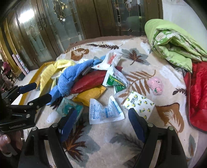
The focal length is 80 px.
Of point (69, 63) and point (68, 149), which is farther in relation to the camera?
point (69, 63)

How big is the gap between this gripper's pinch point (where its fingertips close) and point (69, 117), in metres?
0.059

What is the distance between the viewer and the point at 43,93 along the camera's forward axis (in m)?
0.228

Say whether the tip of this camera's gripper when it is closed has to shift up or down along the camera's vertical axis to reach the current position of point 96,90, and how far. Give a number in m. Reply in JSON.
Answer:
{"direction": "up", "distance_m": 0.030}

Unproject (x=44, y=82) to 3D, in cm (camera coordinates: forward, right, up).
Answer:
(26.4, -23.9, 1.9)

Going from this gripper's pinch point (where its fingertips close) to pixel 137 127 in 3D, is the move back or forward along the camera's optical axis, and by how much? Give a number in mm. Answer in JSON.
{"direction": "back", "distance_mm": 52}

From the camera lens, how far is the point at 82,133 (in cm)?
17.0

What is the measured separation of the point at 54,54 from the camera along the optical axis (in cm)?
115.4

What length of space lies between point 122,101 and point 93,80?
0.096 meters

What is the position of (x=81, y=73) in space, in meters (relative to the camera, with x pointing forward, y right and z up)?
(0.235, -0.063, 0.043)

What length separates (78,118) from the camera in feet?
0.645

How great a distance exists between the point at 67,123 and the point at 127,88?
191 mm

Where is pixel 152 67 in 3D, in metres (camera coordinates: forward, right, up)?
(0.260, 0.195, 0.080)

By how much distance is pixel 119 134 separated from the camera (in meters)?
0.158

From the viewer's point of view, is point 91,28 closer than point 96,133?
No

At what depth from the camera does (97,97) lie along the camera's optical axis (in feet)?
0.704

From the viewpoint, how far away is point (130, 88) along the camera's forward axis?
0.226 metres

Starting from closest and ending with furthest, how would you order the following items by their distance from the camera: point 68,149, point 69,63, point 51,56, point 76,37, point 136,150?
point 136,150 → point 68,149 → point 69,63 → point 76,37 → point 51,56

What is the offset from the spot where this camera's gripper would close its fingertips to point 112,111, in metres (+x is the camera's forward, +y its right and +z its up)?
(0.045, 0.021, -0.017)

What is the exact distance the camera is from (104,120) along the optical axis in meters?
0.186

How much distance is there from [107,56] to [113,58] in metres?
0.024

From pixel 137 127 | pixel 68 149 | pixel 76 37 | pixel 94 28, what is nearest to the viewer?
pixel 137 127

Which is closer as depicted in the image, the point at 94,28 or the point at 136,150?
the point at 136,150

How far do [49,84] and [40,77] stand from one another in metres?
0.137

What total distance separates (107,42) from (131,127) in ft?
1.570

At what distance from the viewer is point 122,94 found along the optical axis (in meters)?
0.221

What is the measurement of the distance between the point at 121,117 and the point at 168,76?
8.97 inches
